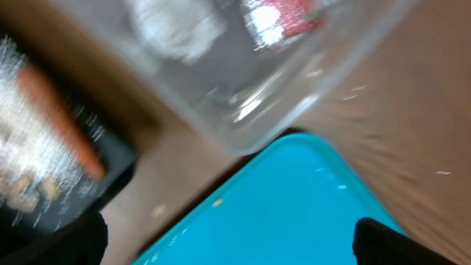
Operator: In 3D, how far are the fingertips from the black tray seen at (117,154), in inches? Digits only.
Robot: 8.8
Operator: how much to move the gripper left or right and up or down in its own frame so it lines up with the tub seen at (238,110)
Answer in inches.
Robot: right 0.3 / down 1.1
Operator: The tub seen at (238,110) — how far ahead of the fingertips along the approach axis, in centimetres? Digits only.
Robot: 19.2
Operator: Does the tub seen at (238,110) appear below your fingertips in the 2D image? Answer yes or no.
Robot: no
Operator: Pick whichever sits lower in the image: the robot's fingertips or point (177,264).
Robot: point (177,264)
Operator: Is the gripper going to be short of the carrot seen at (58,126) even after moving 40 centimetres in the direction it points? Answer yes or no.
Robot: no
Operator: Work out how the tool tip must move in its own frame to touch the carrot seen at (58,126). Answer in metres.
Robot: left 0.166 / down 0.029 / forward 0.155
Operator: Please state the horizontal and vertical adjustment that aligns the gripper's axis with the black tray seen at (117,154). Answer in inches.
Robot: left 4.9 / down 2.8
